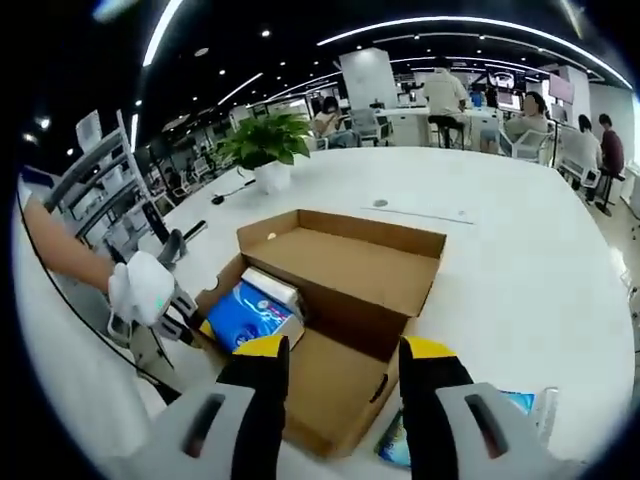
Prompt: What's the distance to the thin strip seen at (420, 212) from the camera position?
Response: 46.6 centimeters

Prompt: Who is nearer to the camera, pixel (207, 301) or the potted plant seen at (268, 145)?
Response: Pixel (207, 301)

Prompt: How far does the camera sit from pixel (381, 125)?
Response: 287.0 centimeters

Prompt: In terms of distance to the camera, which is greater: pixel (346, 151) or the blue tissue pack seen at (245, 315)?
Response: Pixel (346, 151)

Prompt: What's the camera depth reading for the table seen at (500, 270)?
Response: 28.2 centimeters

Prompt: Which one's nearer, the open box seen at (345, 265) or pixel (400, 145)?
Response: The open box seen at (345, 265)

